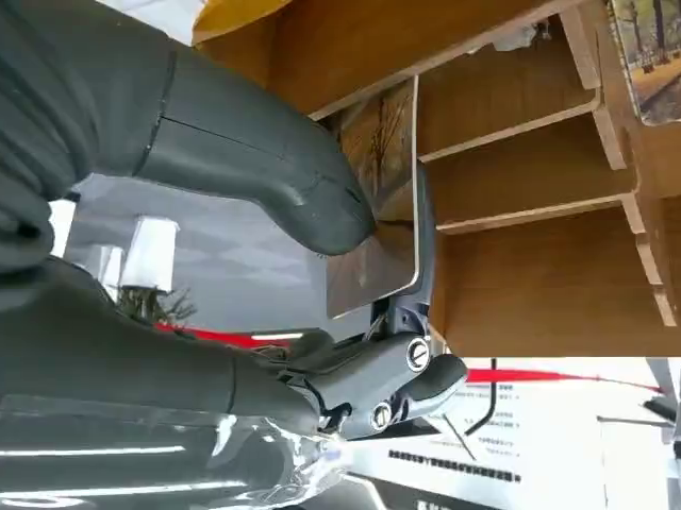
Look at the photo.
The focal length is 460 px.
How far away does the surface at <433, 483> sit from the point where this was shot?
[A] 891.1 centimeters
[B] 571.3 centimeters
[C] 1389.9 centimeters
[B] 571.3 centimeters
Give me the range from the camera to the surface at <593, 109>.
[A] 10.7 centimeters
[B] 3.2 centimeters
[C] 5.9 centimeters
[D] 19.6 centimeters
[A] 10.7 centimeters
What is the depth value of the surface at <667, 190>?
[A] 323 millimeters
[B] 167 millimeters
[B] 167 millimeters
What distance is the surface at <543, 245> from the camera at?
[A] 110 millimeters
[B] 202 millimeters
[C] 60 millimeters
[B] 202 millimeters
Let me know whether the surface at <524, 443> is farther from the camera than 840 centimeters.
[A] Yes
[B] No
[B] No
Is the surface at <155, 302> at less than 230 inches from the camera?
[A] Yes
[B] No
[A] Yes
